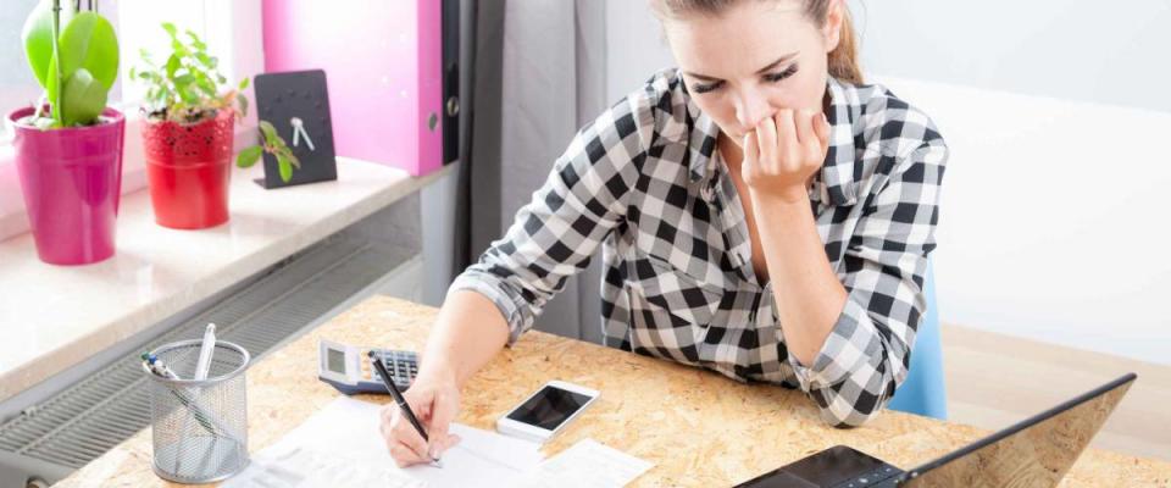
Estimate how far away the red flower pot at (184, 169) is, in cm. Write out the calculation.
Edges: (190, 123), (189, 229)
True size across the line of sight ≈ 14.9 cm
Size in the image = √((190 - 189)² + (229 - 123)²) = 106 px
Focal length ≈ 1280 px
Depth = focal length × true size / size in the image = 1280 × 14.9 / 106 = 179.9 cm
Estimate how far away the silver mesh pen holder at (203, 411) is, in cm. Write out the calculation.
Edges: (196, 339), (196, 483)
True size across the line of sight ≈ 13.5 cm
Size in the image = 483 - 339 = 144 px
Depth = focal length × true size / size in the image = 1280 × 13.5 / 144 = 120.0 cm
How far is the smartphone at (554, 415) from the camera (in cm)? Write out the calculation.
Edges: (495, 428), (599, 393)
True size across the line of sight ≈ 11.5 cm
Size in the image = √((599 - 495)² + (428 - 393)²) = 110 px
Depth = focal length × true size / size in the image = 1280 × 11.5 / 110 = 133.8 cm
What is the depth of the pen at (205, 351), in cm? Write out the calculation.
Edges: (213, 322), (199, 380)
True size across the line of sight ≈ 5.7 cm
Size in the image = √((213 - 199)² + (380 - 322)²) = 60 px
Depth = focal length × true size / size in the image = 1280 × 5.7 / 60 = 121.6 cm
